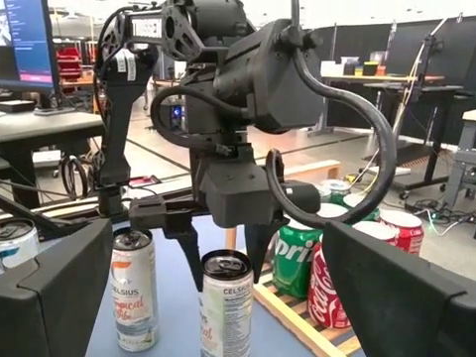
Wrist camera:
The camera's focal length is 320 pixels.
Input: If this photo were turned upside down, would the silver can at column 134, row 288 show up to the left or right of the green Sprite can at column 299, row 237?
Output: right
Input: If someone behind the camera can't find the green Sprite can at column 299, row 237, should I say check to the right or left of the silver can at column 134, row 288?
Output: right
